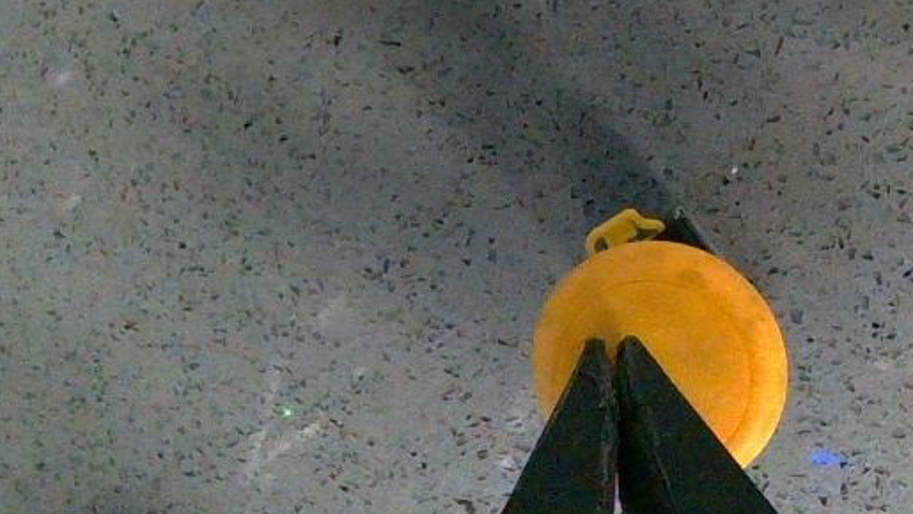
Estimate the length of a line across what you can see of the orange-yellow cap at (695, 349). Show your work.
Actual size: about 3.5 cm
Edges: (543, 313), (786, 372)
Size in the image = sqrt((786 - 543)^2 + (372 - 313)^2) = 250 px
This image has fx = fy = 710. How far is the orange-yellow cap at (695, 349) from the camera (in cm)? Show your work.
Depth = focal length * actual size / size in the image = 710 * 3.5 / 250 = 9.9 cm
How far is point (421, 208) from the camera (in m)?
0.181
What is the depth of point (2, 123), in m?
0.205
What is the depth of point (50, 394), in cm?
20.6
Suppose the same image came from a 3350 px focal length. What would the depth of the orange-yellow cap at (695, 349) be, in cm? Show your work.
Depth = focal length * actual size / size in the image = 3350 * 3.5 / 250 = 46.9 cm
